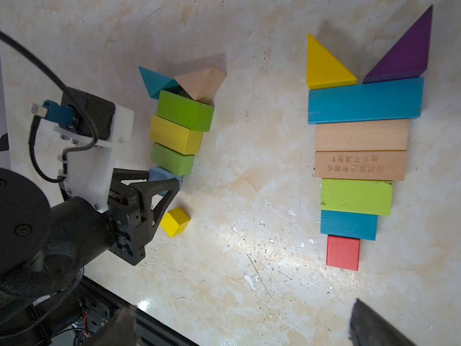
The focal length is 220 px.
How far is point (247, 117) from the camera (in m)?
0.261
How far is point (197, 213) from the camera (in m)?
0.312
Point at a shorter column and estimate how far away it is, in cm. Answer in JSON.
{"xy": [175, 135], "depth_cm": 27.1}
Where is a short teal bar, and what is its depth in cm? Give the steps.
Location: (348, 224)
Opposite edges: (347, 237), (350, 212)
Span in the image = sqrt((350 - 347)**2 + (237 - 212)**2) = 25 px
Real span ~ 2.3 cm
Depth = focal length * real span / span in the image = 220 * 2.3 / 25 = 20.2 cm
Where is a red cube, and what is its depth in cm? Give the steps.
Location: (343, 252)
Opposite edges: (341, 268), (345, 237)
Span in the image = sqrt((345 - 341)**2 + (268 - 237)**2) = 31 px
Real span ~ 3.0 cm
Depth = focal length * real span / span in the image = 220 * 3.0 / 31 = 21.3 cm
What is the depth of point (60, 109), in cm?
18.4
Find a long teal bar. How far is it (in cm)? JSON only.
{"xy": [365, 100], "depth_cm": 19.8}
